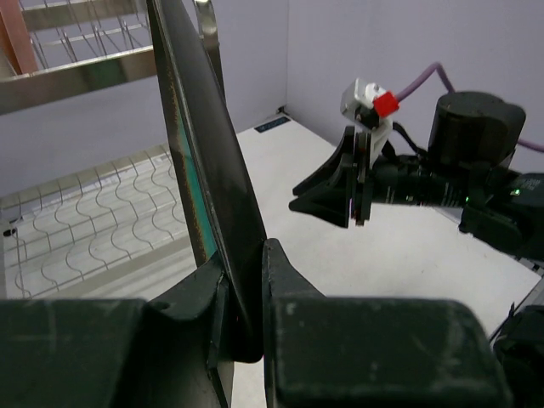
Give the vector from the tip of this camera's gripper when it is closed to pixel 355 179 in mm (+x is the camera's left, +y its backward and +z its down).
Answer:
(-99, -198, -45)

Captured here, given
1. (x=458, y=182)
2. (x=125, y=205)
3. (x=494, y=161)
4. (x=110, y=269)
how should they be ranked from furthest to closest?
(x=125, y=205), (x=110, y=269), (x=458, y=182), (x=494, y=161)

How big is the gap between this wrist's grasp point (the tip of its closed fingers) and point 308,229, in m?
0.512

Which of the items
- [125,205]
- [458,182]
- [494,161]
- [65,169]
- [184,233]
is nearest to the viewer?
[494,161]

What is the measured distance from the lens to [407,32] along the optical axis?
24.42 inches

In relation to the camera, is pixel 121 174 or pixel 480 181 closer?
pixel 480 181

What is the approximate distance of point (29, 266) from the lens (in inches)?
21.88

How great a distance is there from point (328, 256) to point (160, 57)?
20.28 inches

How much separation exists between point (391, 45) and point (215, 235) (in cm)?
69.2

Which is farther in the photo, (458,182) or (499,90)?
(499,90)

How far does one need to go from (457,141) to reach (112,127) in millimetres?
665

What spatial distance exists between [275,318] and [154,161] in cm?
75.6

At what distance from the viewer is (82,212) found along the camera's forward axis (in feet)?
2.073

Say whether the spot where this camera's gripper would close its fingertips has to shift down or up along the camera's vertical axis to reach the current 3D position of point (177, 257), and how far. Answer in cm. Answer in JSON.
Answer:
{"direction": "down", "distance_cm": 7.5}

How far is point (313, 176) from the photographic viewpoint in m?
0.424

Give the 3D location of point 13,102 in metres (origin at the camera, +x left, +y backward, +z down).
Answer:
(0.243, -0.317, -0.101)

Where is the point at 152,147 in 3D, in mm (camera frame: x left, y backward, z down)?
(250, -738, -132)

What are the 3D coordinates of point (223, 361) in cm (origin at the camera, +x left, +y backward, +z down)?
(0.9, -7.4, 3.4)

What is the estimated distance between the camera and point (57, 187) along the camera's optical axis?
678 millimetres

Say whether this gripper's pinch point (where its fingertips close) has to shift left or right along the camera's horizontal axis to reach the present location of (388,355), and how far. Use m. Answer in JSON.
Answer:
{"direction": "right", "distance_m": 0.017}

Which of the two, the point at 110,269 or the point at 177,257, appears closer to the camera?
the point at 110,269

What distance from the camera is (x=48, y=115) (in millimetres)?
637

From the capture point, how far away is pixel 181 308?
0.072m

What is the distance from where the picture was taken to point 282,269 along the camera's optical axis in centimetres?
10.2

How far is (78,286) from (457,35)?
0.733 m

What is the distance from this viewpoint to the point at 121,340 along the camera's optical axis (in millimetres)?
32

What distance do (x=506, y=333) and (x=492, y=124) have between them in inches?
9.67
